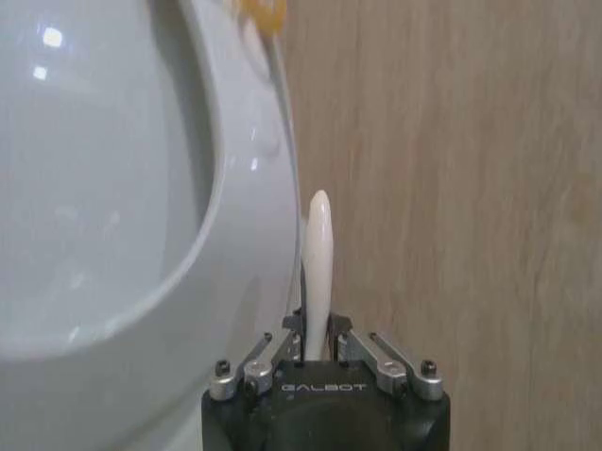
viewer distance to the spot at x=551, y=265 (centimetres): 40.0
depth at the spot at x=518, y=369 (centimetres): 41.1
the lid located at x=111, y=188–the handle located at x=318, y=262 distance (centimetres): 16.9
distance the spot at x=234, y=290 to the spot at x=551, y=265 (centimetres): 41.3
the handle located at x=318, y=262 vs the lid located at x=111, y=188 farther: lid
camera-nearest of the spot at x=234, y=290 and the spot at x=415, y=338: spot at x=234, y=290
